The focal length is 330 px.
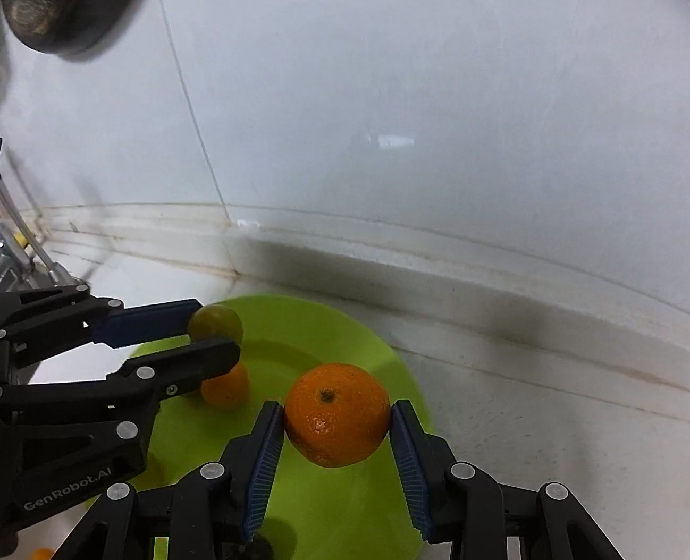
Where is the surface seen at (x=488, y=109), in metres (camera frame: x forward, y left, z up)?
(0.127, -0.066, 0.080)

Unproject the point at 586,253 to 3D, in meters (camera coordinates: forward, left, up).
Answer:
(0.150, -0.138, 0.020)

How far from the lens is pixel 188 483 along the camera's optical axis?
2.32 inches

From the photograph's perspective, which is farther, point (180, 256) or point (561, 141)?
point (180, 256)

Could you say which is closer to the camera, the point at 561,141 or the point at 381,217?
the point at 561,141

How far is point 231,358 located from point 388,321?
11.7cm

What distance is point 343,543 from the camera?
11.7 cm

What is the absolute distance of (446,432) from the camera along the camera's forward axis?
16.4cm

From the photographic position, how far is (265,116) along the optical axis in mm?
170

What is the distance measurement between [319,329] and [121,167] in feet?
0.79

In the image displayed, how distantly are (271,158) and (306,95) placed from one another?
5.0cm

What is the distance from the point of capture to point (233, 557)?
0.10 meters

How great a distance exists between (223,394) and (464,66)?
0.21 metres

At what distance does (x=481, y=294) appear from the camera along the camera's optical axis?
18.8 centimetres

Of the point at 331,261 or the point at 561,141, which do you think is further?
the point at 331,261

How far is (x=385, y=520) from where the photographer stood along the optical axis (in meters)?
0.12

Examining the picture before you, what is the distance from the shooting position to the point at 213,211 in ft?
0.80

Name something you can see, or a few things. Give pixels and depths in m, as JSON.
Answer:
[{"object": "white bench", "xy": [570, 459], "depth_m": 0.138}, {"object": "small orange fruit", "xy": [225, 386], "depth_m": 0.166}, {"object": "plate", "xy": [375, 540], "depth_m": 0.114}]
